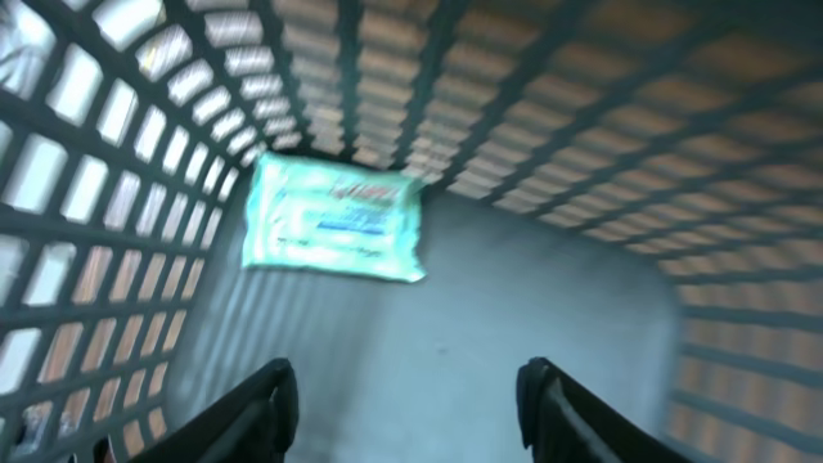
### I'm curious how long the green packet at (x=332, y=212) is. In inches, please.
4.7

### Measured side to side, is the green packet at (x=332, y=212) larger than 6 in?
no

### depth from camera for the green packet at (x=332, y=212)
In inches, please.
11.3

